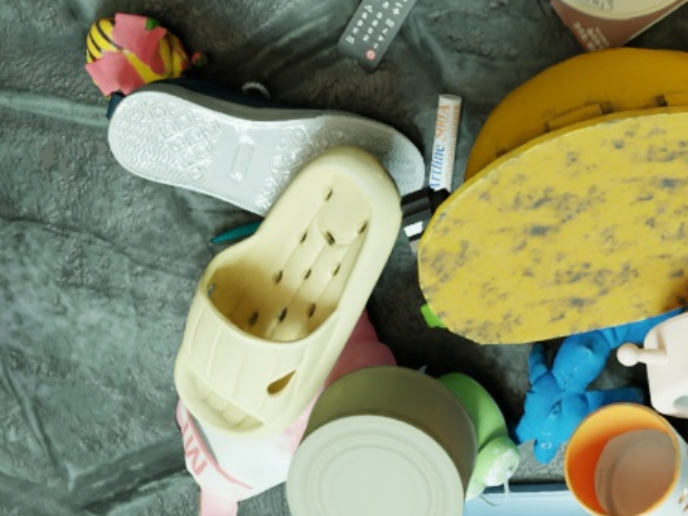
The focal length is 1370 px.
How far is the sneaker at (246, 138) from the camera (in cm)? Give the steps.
Edges: (108, 122), (422, 186)
True size across the line of sight ~ 23.7 cm
Size in the image = sqrt((422 - 108)**2 + (186 - 122)**2) = 320 px
Depth = focal length * true size / size in the image = 1370 * 23.7 / 320 = 101.5 cm
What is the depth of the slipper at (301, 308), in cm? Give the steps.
Edges: (359, 148), (212, 428)
True size across the line of sight ~ 22.2 cm
Size in the image = sqrt((359 - 212)**2 + (428 - 148)**2) = 316 px
Depth = focal length * true size / size in the image = 1370 * 22.2 / 316 = 96.2 cm
